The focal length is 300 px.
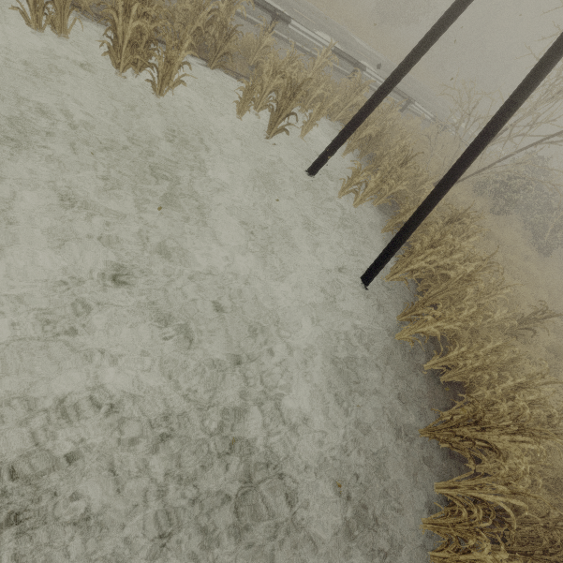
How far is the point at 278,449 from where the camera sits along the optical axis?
4.56 m

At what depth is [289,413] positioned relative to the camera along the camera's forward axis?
496 cm

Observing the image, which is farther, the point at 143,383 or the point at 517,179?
the point at 517,179

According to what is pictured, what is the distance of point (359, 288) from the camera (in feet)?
25.2

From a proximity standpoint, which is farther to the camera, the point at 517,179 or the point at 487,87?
the point at 487,87

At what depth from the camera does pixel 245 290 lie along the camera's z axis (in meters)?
5.78

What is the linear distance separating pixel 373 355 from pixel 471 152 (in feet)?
14.5

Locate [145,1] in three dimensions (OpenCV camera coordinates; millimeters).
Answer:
(-2741, -5634, 6036)

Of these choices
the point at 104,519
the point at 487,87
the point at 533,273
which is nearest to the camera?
the point at 104,519

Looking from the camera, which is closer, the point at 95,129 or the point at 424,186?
the point at 95,129

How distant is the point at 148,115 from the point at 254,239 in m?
3.76

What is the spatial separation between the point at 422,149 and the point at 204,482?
16475 mm

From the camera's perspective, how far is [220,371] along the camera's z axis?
471cm

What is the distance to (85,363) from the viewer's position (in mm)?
3829

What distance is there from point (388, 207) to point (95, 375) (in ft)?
33.5

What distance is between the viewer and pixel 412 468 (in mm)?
5681

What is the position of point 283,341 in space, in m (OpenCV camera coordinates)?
(0.03, 1.13, 5.63)

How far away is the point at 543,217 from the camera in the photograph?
17.9 meters

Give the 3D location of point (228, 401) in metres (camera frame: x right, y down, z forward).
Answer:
(-0.82, 1.83, 4.53)

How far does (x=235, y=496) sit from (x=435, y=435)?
12.9 feet

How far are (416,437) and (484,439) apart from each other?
122cm

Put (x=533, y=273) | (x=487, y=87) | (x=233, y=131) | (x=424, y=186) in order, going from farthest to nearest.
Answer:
(x=487, y=87), (x=533, y=273), (x=424, y=186), (x=233, y=131)

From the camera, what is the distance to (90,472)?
131 inches
